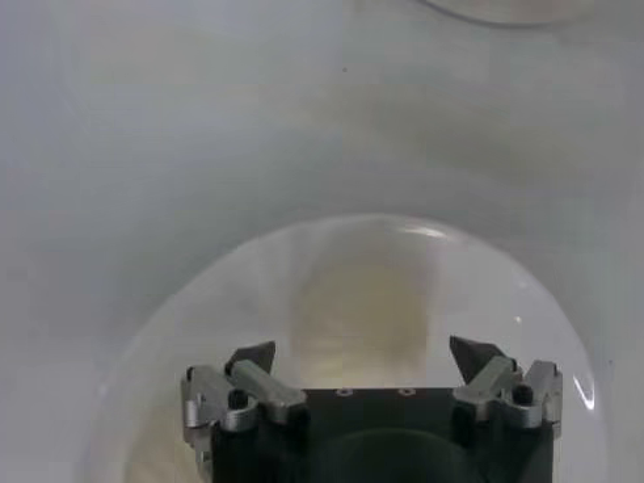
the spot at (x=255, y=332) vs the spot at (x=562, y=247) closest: The spot at (x=255, y=332).
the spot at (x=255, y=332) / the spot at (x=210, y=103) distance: 13.5 cm.
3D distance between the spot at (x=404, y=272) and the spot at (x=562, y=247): 12.2 cm.
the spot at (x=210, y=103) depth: 25.5 cm.
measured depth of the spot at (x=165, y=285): 25.3 cm.
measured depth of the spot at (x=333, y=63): 26.5 cm.
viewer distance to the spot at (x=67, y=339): 24.6 cm.
